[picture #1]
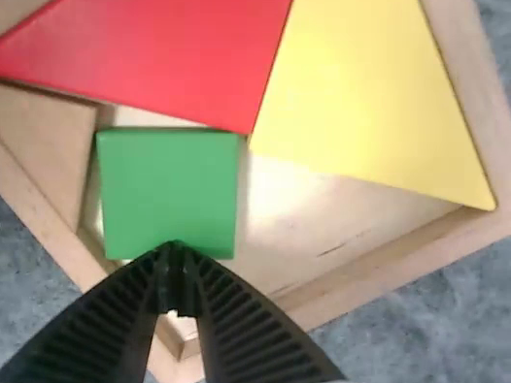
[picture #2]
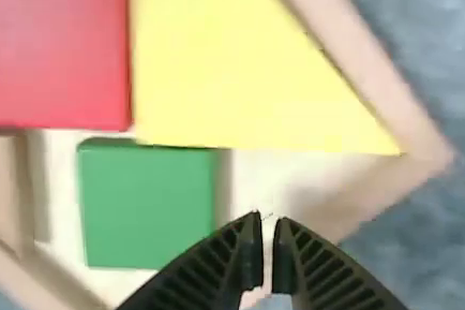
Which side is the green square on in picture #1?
Left.
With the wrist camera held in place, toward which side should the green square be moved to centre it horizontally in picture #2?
Right.
